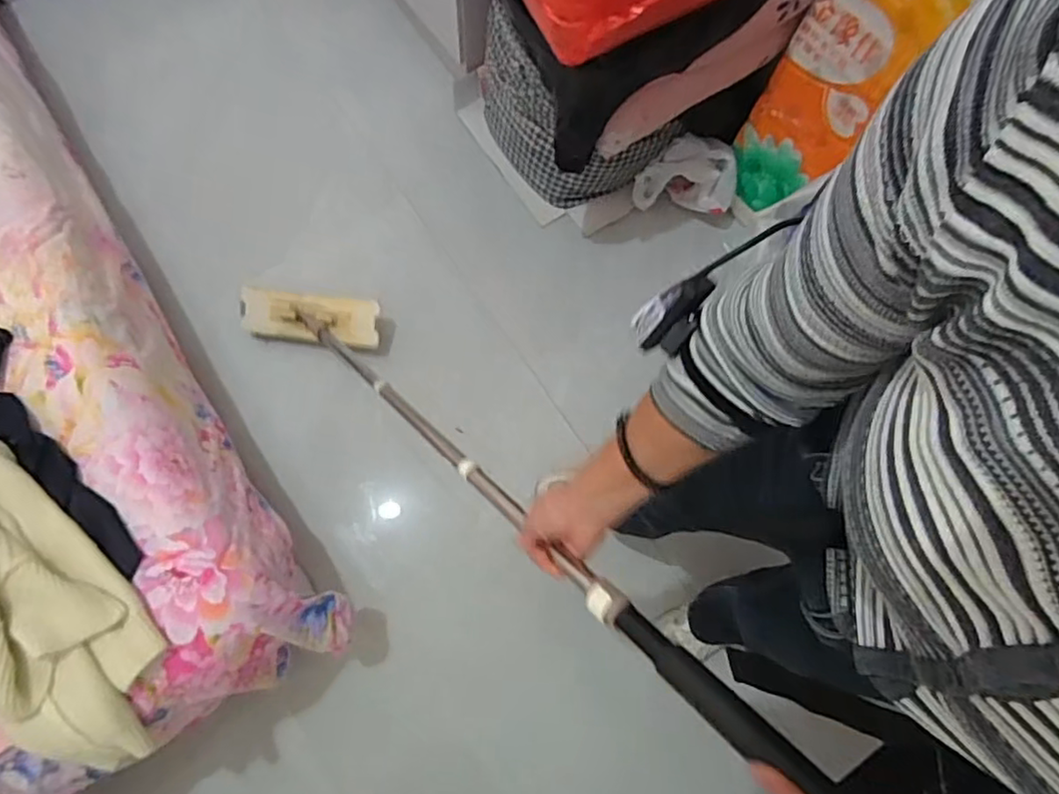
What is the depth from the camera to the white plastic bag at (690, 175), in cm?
146.7
